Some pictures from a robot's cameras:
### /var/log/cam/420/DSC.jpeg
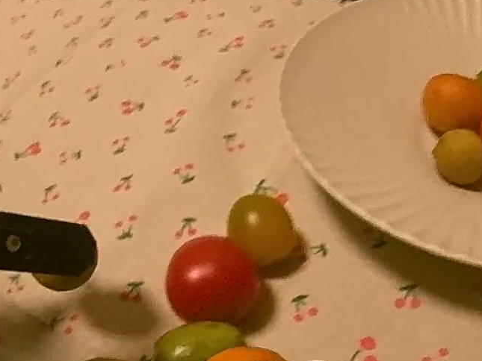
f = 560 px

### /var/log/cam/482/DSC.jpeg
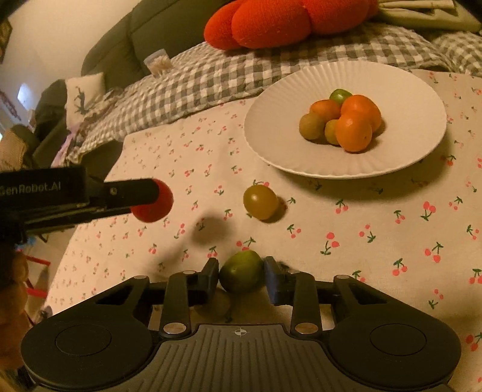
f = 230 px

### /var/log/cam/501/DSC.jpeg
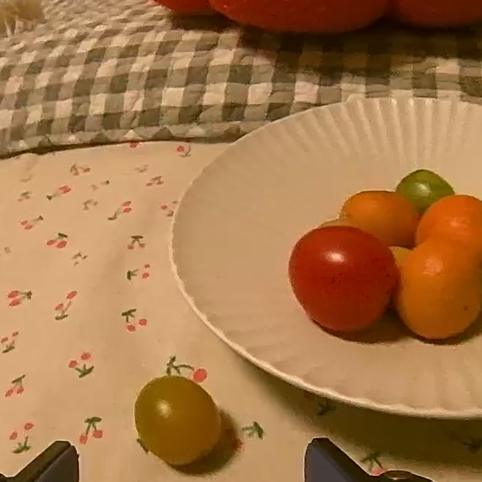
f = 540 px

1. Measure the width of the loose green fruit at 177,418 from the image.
3.3cm
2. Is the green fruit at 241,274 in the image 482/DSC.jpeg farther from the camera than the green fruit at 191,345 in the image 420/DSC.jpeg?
Nope
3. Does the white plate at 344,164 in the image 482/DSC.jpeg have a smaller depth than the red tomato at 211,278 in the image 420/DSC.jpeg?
Yep
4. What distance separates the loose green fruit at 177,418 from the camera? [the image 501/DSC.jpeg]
17.7cm
